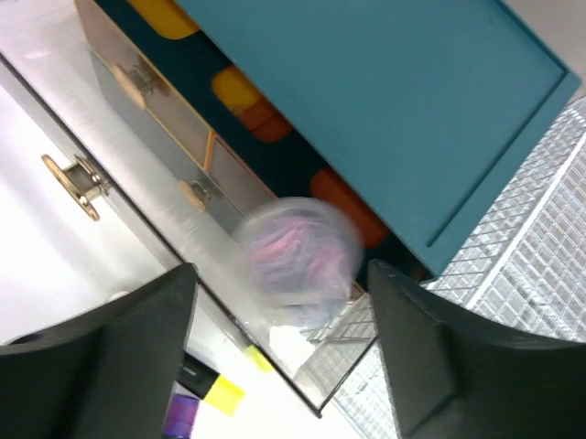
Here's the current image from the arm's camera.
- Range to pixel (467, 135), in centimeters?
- Approx. 22.9 cm.
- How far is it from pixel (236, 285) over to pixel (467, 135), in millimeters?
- Approx. 263 mm.
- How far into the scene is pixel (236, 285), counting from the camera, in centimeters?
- Approx. 38.6 cm.
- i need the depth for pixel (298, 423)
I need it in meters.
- Approx. 0.362 m.
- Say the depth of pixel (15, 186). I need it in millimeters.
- Approx. 350 mm.
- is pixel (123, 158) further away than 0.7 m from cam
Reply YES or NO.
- NO.
